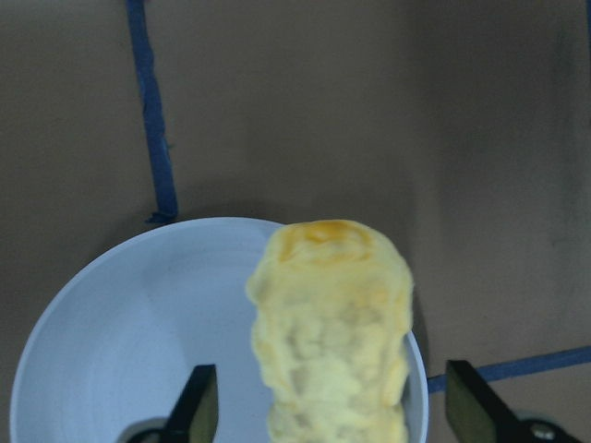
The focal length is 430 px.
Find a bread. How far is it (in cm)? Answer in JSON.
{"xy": [329, 288], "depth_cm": 16.7}
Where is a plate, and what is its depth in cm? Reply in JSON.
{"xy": [159, 308], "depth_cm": 22.5}
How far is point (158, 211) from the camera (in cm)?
22.5
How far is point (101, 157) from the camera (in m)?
0.221
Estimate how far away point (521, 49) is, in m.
0.232
